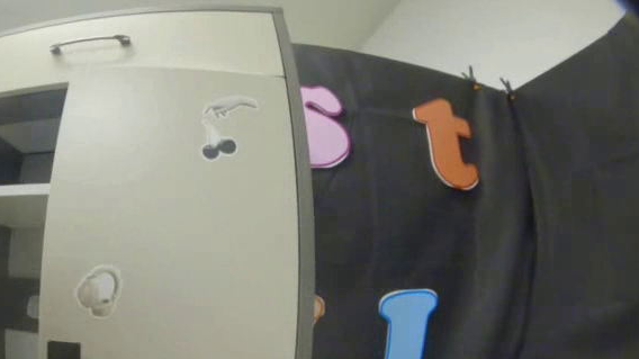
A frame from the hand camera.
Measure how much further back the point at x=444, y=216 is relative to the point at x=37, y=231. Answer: roughly 36.7 centimeters
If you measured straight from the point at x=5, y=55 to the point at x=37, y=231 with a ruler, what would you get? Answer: roughly 38.3 centimeters
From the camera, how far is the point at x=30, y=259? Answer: roughly 49.1 centimeters
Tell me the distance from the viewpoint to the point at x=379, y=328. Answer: roughly 77.7 centimeters
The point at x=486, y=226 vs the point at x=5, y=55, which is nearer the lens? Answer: the point at x=5, y=55
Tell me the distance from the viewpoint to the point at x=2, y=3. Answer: roughly 116.9 centimeters
